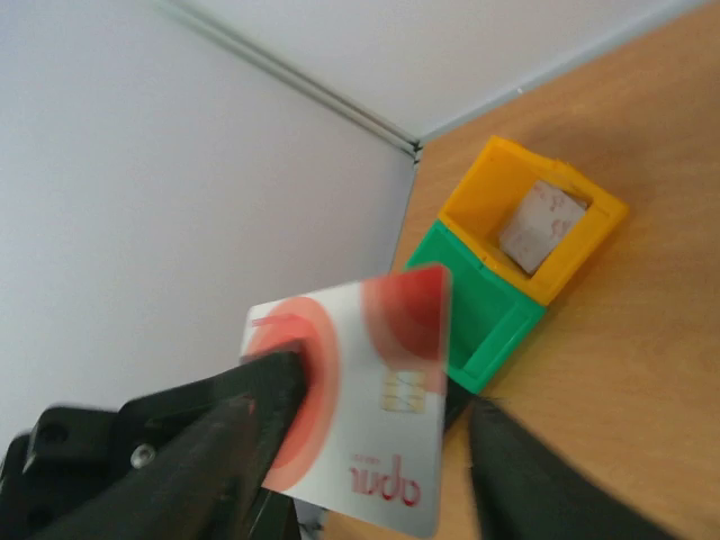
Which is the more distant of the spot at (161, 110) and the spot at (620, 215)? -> the spot at (161, 110)
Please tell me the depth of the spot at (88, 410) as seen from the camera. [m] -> 0.151 m
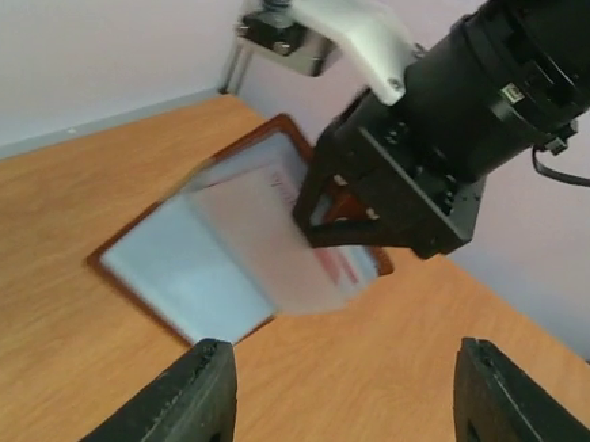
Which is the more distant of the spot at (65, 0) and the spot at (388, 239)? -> the spot at (65, 0)
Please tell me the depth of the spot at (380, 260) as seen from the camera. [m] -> 0.283 m
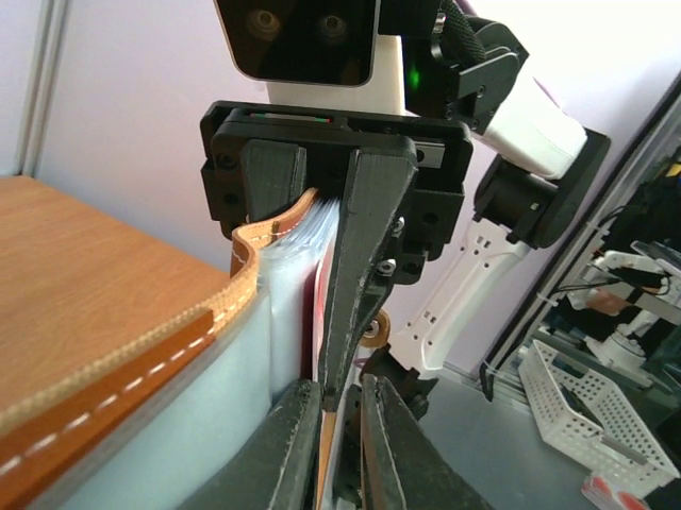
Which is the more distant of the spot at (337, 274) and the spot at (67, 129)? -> the spot at (67, 129)
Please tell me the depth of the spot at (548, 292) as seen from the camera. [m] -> 0.762 m
